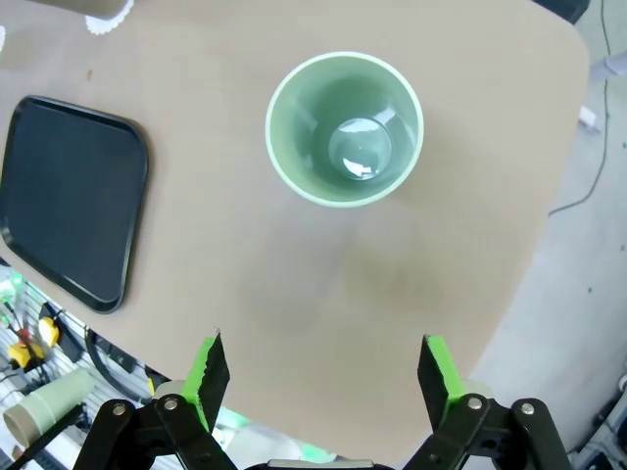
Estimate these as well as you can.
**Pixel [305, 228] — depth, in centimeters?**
Around 36.6 cm.

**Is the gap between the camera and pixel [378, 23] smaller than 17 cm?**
No.

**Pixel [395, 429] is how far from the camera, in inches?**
Its depth is about 15.4 in.

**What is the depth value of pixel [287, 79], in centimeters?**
It's roughly 18.7 cm from the lens.

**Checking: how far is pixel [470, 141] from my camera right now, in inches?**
Roughly 12.5 in.

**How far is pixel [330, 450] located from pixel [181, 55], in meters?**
Looks like 0.526 m.

